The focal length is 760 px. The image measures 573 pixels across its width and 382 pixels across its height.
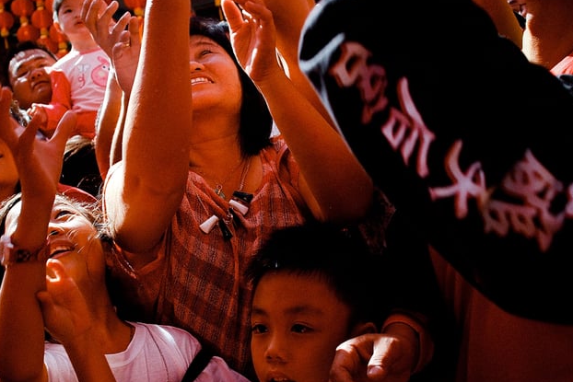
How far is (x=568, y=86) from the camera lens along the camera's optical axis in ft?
3.29

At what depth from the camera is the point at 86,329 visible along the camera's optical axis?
135 cm

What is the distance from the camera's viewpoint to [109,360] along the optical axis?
1.48 m

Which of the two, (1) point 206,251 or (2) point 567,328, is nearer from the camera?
(2) point 567,328

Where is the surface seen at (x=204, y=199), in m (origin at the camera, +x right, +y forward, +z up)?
(-0.17, 1.56, -0.02)

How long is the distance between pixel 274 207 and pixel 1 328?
1.94 feet

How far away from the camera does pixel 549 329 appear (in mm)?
1067

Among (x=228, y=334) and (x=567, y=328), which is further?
(x=228, y=334)

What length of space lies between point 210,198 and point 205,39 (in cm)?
45

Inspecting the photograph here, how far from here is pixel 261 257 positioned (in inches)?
58.0

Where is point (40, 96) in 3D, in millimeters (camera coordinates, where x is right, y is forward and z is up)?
(-1171, 3573, 453)

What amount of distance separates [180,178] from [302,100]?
0.28 metres

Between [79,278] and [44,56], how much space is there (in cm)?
290

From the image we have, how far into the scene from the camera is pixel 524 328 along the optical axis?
3.57 ft

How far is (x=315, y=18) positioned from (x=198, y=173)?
3.52 ft

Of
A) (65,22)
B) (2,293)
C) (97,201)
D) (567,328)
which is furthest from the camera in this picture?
(65,22)

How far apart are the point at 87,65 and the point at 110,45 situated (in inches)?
63.5

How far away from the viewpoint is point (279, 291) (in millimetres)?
1388

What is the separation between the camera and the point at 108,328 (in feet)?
5.06

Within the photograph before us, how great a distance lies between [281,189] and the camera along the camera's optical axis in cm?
161

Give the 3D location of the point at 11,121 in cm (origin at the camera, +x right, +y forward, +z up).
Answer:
(-46, 126, 12)

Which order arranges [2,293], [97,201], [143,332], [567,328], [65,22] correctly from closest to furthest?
[567,328] < [2,293] < [143,332] < [97,201] < [65,22]

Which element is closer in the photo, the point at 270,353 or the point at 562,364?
the point at 562,364
